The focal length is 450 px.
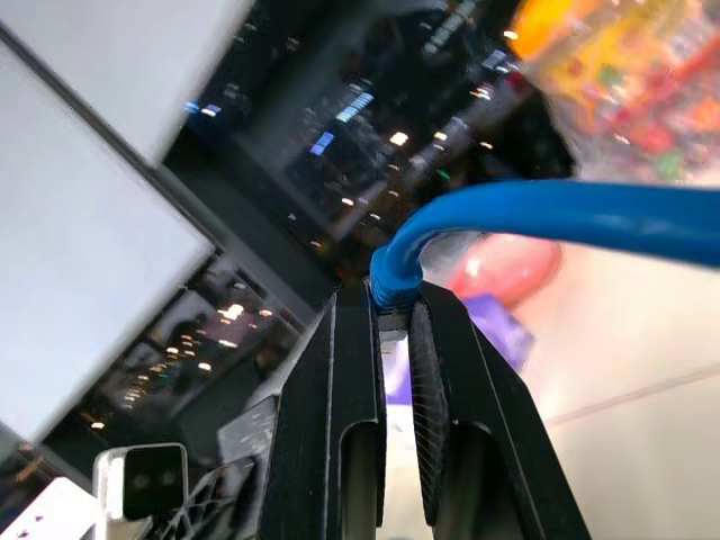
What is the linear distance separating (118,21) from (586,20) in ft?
2.73

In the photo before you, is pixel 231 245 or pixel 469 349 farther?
pixel 231 245

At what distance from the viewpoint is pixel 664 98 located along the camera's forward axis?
0.37m

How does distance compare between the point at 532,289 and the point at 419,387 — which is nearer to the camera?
the point at 419,387

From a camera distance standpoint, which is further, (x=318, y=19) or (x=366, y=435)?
(x=318, y=19)

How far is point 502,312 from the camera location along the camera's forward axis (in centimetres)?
39.9

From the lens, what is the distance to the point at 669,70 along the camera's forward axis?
14.00 inches

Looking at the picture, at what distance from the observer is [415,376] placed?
8.0cm

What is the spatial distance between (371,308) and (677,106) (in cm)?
41.8

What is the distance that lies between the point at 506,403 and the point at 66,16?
1.09 meters

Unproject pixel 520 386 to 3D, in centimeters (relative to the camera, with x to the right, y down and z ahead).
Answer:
(2.6, 1.8, 6.8)

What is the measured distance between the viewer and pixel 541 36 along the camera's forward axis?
0.39m

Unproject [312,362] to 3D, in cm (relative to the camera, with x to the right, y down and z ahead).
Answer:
(-0.7, 1.4, 6.9)

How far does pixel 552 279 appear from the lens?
45.6 cm

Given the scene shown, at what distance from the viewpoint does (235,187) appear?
985 mm

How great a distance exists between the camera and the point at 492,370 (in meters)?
0.07

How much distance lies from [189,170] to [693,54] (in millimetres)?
823

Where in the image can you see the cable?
(395, 275)
